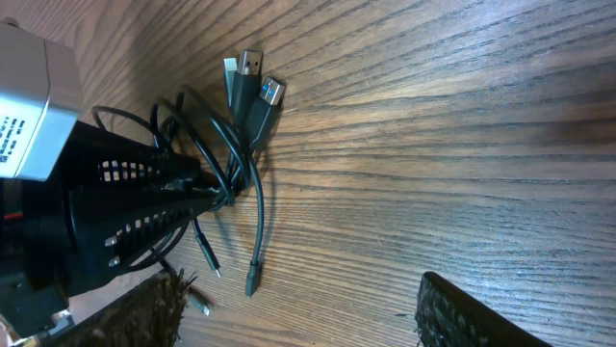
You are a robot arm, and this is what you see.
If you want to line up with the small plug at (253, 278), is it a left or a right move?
Easy: left.
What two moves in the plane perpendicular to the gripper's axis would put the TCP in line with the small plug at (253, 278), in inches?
It's 1.6 in to the left and 4.1 in down in the gripper's frame.
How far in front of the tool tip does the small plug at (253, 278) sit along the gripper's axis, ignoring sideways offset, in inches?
4.5 in ahead.
